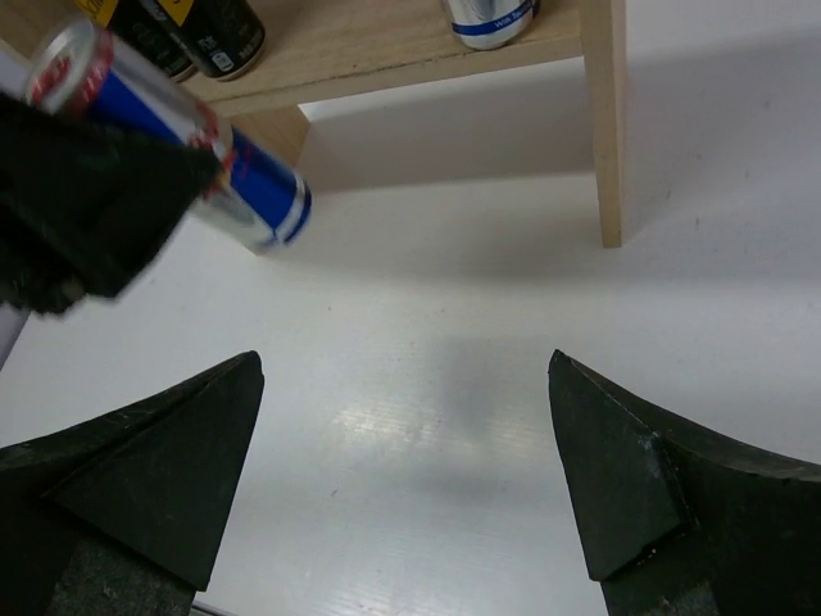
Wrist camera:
Query: Compute the lateral displacement of the black can at 221,32 from the center of the fingertips. [mm]
Result: 128 left
Query: What's the distance between the gripper's fingertips and the blue-silver can at 86,73? [mm] Leave out the unit.
Result: 180
Query: How deep is the black can at 221,32 relative to the fingertips, in the gripper's pointing direction? [mm] Leave out the unit.
Result: 265
Query: How much reach is still needed along the approach axis to get level with the silver lid? [mm] Leave out the unit.
Result: 130
Query: The silver lid - right of the hand or not?
Result: Nope
